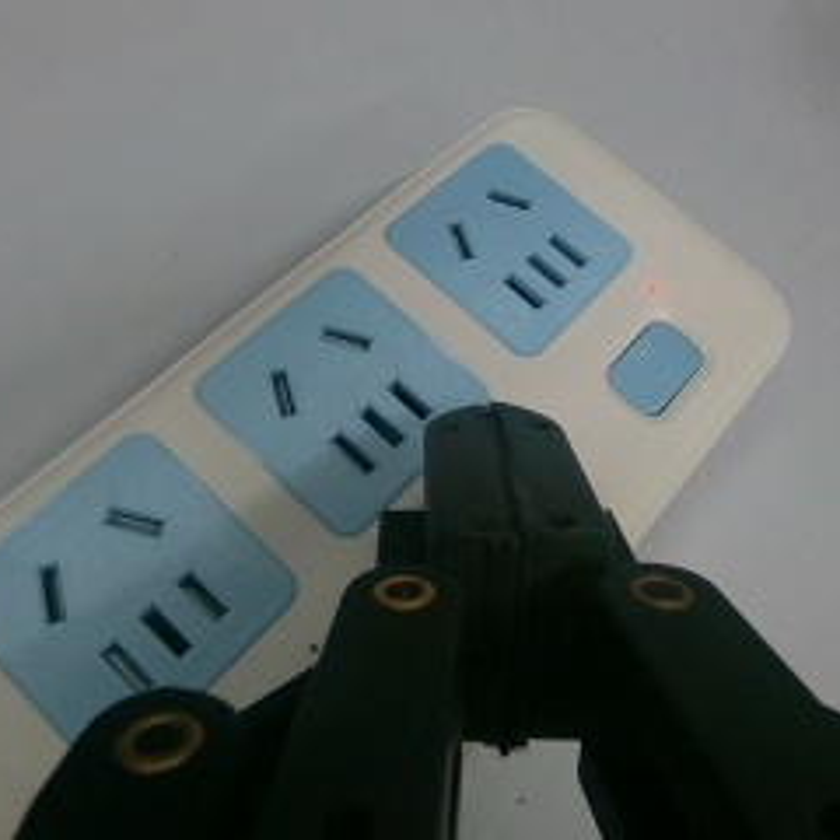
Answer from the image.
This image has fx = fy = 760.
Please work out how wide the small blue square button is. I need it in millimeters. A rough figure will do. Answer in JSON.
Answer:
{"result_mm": 12}
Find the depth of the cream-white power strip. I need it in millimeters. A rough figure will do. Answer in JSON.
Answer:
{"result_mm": 112}
